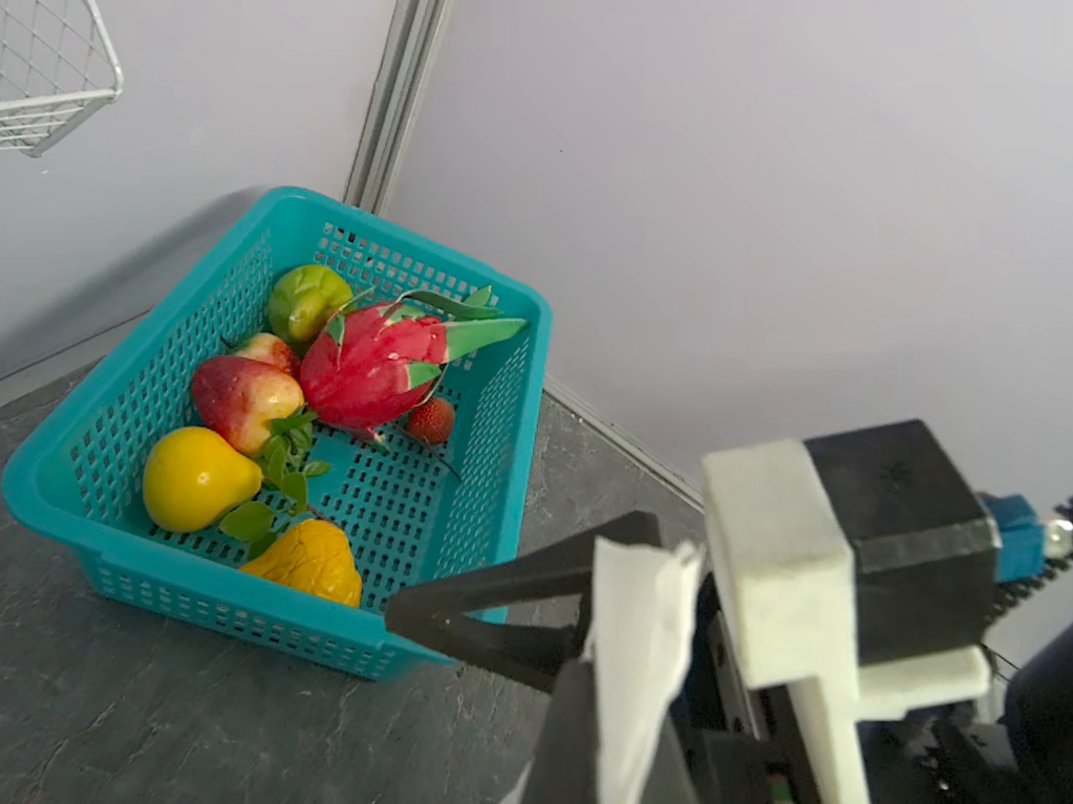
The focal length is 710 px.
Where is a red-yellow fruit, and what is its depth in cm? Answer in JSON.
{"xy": [240, 399], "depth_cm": 47.6}
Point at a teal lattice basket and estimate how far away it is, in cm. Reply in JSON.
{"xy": [180, 354], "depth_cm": 47.9}
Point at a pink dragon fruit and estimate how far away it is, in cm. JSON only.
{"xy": [377, 373], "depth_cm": 53.3}
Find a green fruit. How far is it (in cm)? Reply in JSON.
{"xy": [306, 302], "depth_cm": 57.6}
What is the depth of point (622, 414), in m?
0.80
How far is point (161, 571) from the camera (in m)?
0.34
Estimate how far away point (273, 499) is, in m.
0.51
